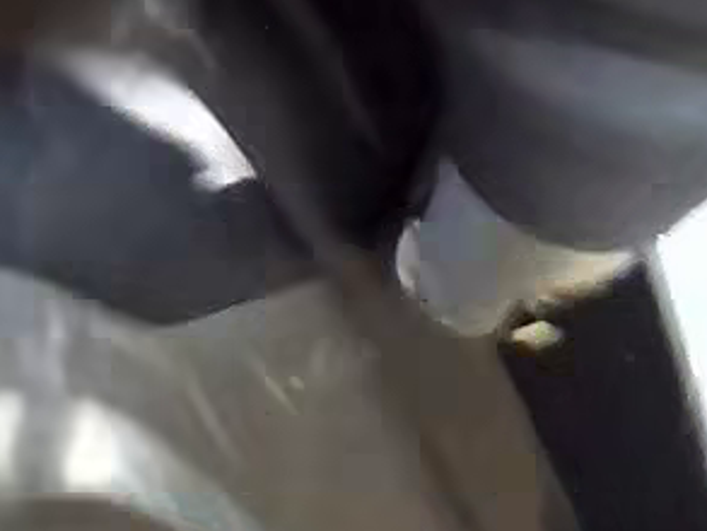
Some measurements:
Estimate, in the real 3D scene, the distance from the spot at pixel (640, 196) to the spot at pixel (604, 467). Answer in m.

0.092 m

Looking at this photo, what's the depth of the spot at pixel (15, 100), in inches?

4.6 in

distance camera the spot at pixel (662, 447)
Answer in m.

0.151 m

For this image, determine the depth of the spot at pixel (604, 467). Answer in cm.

16.0 cm

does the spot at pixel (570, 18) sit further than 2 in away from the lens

Yes

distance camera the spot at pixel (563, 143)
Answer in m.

0.080 m

